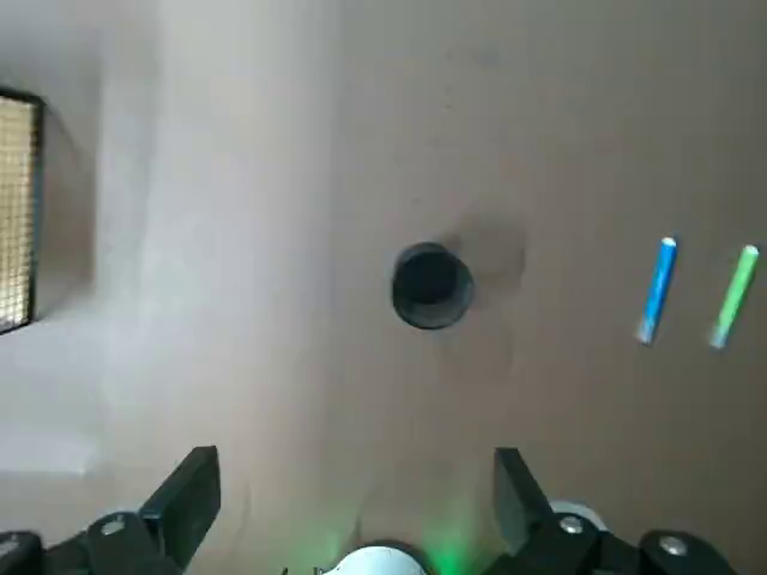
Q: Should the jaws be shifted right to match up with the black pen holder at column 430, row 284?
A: yes
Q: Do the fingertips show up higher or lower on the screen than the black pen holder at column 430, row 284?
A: lower
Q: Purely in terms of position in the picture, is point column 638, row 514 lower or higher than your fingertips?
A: lower
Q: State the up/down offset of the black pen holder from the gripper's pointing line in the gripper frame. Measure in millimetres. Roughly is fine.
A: 10 mm up
